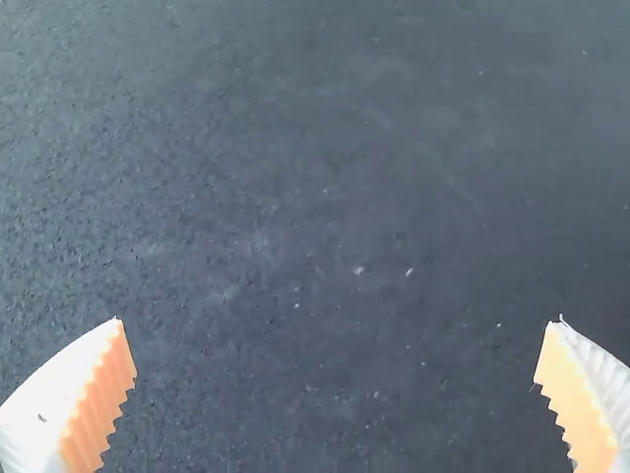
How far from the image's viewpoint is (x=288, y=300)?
0.885 ft

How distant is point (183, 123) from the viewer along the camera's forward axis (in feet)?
0.994

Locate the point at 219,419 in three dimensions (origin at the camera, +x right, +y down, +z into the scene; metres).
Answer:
(-0.058, 0.083, 0.244)

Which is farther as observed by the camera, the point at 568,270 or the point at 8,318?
the point at 568,270

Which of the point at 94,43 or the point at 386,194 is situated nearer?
the point at 386,194

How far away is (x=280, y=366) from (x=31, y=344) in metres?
0.139

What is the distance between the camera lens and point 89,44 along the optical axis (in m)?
0.324

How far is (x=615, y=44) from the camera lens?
0.375 m

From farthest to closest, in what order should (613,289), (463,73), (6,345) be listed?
(463,73) > (613,289) > (6,345)

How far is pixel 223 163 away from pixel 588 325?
22.7 centimetres

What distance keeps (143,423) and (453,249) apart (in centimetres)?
18.6

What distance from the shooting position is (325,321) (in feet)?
0.877

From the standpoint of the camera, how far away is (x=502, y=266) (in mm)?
288

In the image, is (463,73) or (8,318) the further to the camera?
(463,73)

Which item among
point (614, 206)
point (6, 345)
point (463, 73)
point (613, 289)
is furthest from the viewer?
point (463, 73)

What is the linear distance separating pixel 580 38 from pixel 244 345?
34.2cm

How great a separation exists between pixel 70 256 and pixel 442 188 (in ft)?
0.698

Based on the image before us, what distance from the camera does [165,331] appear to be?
0.257 m

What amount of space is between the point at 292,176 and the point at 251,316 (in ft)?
0.266

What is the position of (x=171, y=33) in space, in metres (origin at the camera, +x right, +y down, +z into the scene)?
(-0.115, -0.146, 0.331)

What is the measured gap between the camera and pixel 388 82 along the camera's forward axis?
12.88 inches

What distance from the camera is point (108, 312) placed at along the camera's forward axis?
257 mm

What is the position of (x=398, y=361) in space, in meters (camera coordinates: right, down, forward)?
(0.029, 0.056, 0.263)
